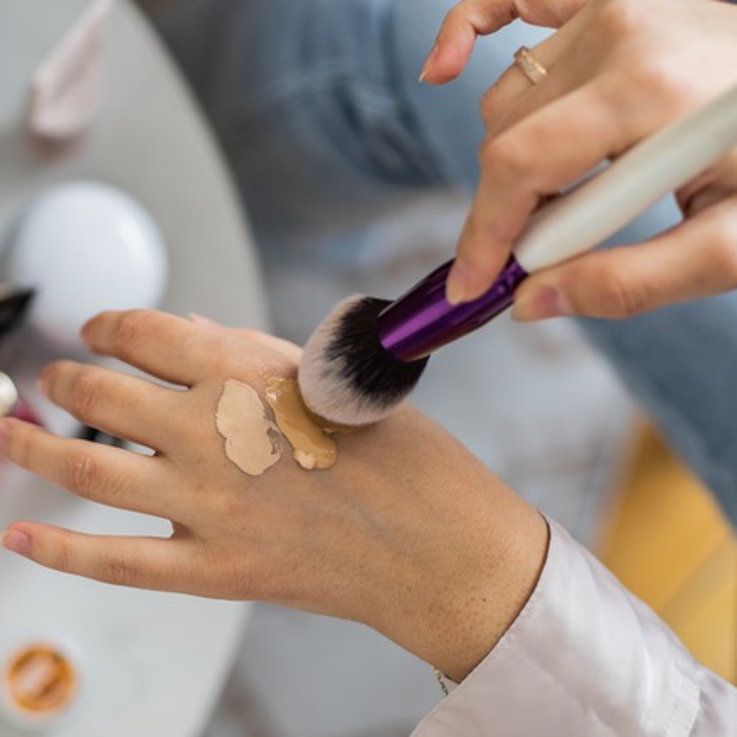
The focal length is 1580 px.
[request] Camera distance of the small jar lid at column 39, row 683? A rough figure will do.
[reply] About 68 cm from the camera.
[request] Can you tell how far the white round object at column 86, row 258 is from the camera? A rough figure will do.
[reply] It's about 69 cm away.
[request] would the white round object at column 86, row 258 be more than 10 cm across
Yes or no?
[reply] No.
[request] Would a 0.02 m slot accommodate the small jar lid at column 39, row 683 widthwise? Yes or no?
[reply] No.
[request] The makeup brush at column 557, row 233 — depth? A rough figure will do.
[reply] I'd say 46 cm.
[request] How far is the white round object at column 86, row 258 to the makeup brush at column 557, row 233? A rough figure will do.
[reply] About 28 cm, straight-line.
